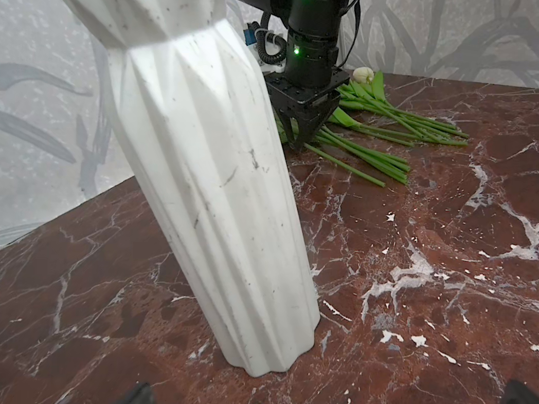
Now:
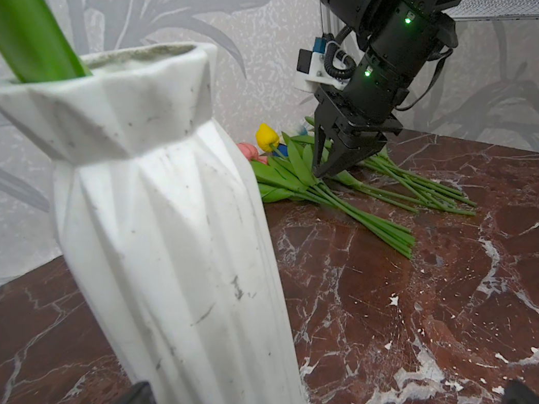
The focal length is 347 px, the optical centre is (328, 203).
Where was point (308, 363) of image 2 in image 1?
[315, 267]
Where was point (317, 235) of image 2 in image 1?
[320, 170]
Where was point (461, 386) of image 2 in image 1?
[447, 276]
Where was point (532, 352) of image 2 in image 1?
[511, 248]
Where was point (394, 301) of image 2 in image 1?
[391, 218]
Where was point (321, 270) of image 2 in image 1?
[324, 198]
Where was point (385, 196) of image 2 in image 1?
[383, 134]
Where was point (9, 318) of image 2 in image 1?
[50, 251]
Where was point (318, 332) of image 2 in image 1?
[323, 245]
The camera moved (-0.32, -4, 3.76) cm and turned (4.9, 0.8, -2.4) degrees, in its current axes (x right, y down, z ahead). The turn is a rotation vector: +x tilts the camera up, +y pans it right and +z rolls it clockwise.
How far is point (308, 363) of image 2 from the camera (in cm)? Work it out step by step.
In image 1: (315, 267)
Lens distortion: small, but non-square pixels can throw off triangulation
Estimated depth: about 29.4 cm
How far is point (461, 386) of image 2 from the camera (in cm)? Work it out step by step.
In image 1: (447, 276)
Lens distortion: small, but non-square pixels can throw off triangulation
Estimated depth: about 26.7 cm
